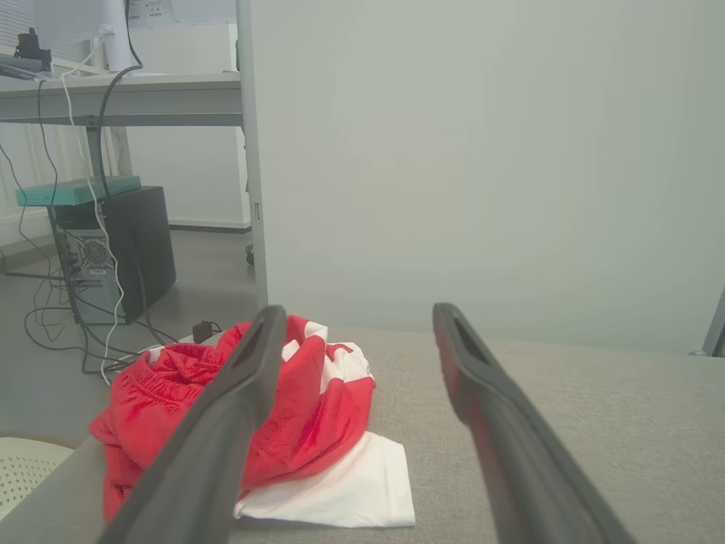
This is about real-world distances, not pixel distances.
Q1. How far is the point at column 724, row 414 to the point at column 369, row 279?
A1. 0.594 m

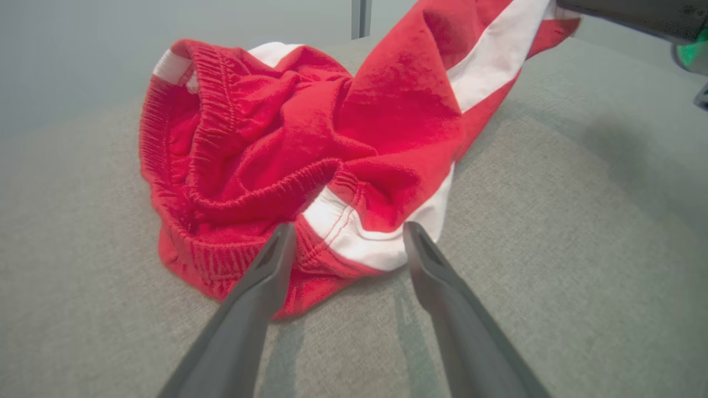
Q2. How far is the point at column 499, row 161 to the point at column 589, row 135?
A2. 0.126 m

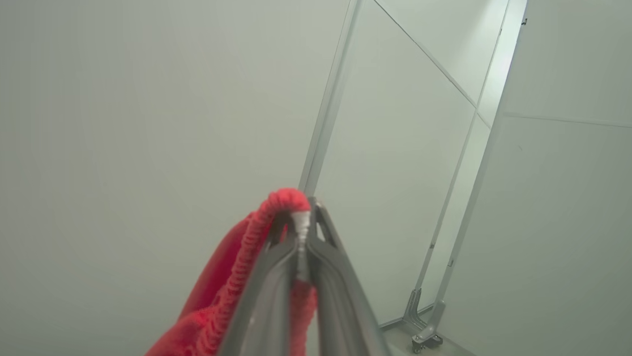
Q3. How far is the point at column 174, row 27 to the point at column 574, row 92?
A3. 1.369 m

